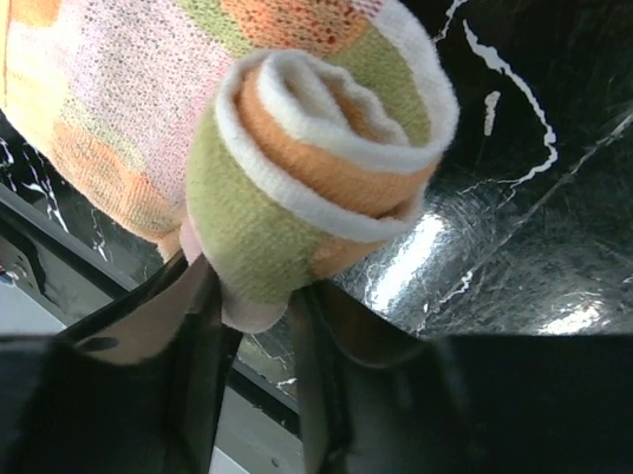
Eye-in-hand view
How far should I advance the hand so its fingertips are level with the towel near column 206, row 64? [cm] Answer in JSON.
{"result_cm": 2.7}
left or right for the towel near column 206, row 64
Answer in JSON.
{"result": "left"}
